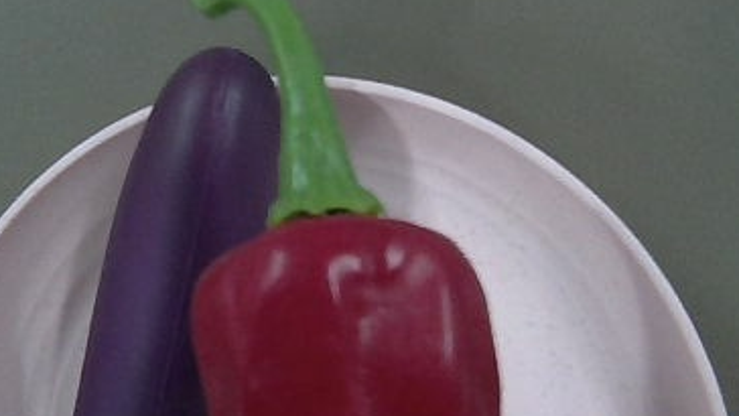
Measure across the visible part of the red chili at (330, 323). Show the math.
True span ≈ 4.0 cm
Edge pixels: (193, 327), (487, 319)
Span in pixels = √((487 - 193)² + (327 - 319)²) = 294 px
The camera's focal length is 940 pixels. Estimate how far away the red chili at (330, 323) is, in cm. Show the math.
Depth = focal length · true span / span in pixels = 940 · 4.0 / 294 = 12.8 cm
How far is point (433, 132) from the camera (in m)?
0.226
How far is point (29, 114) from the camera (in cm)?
26.6
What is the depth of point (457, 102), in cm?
24.2
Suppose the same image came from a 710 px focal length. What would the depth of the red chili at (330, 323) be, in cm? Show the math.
Depth = focal length · true span / span in pixels = 710 · 4.0 / 294 = 9.7 cm
